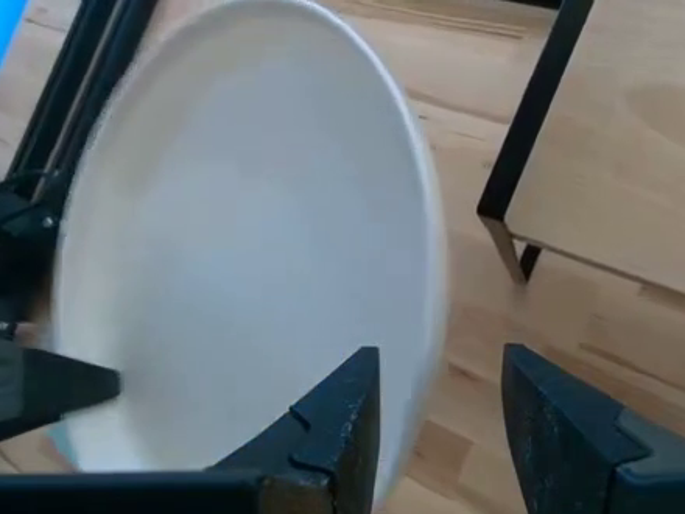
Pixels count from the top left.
I want to know how far the white plate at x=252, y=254 is from the camera. Answer: ~0.189 metres
Which side would I find the white plate on relative to my fingers, left or right? Answer: left
